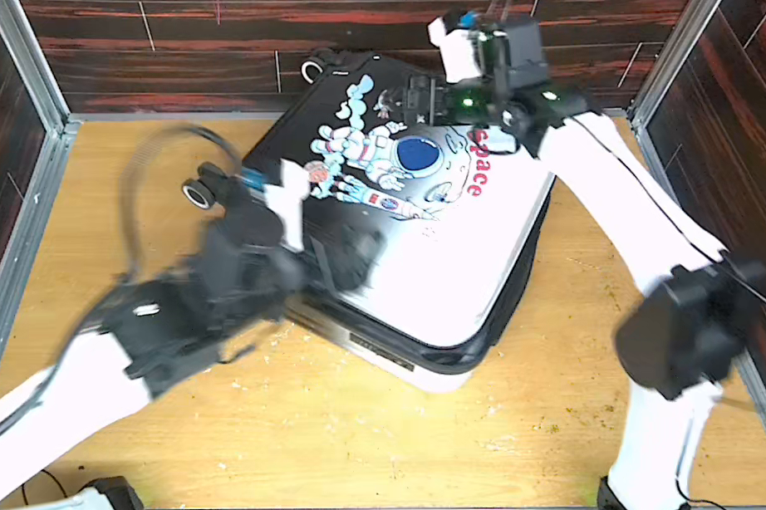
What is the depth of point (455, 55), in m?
0.761
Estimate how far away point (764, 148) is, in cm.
91.0
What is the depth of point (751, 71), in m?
0.938
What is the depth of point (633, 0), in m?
1.055
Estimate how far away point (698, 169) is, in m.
1.082
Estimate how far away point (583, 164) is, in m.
0.578
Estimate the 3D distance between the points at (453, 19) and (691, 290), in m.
0.420
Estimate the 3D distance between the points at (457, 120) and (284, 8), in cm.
42.4
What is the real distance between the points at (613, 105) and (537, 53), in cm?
69.3
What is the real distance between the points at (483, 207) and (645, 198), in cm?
28.5
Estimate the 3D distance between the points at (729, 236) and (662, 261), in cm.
62.3
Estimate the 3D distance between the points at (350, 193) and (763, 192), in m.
0.632
